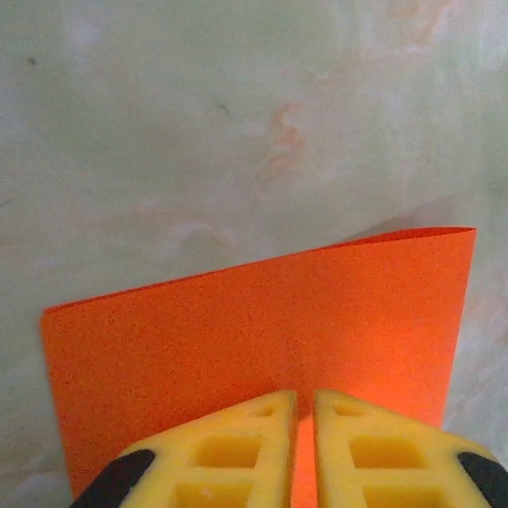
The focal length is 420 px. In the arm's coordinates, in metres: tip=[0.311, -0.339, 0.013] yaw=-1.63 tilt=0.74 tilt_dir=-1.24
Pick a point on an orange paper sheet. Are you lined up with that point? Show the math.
Orange paper sheet: pixel (358, 318)
Where the gripper would land if lowered straight down: (303, 383)
Offset right in the picture ≈ 0.014 m
Offset up in the picture ≈ 0.014 m
Picture right, in the arm's axes = (cos(yaw), sin(yaw)) = (cos(-1.63), sin(-1.63)) = (-0.059, -0.998)
Picture up, in the arm's axes = (-sin(yaw), cos(yaw)) = (0.998, -0.059)
Move = offset right × picture right + offset up × picture up = 0.014 × (-0.059, -0.998) + 0.014 × (0.998, -0.059) = (0.013, -0.015) m
Target = tip + move = (0.311, -0.339) + (0.013, -0.015) = (0.324, -0.354) m
Distance to move = √(0.013² + (-0.015)²) = 0.01985 m
Lined up (within 0.02 m)? 0.01985 < 0.02, so yes
